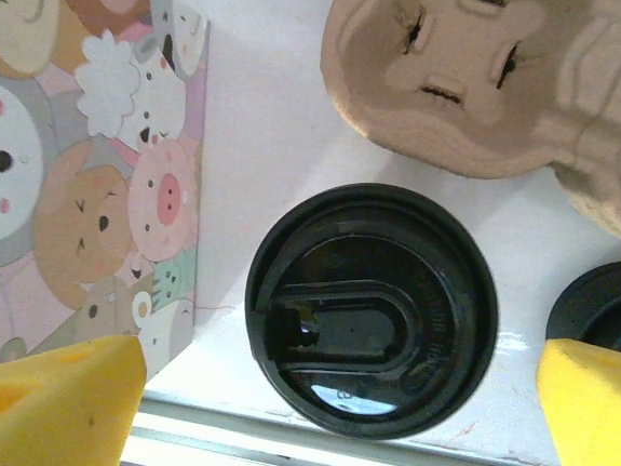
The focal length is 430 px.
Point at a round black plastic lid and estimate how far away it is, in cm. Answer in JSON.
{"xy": [372, 304], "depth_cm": 13.4}
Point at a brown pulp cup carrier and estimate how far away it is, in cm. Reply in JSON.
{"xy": [480, 61], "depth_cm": 19.3}
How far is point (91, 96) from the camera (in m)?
0.175
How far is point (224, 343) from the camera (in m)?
0.282
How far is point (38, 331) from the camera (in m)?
0.162
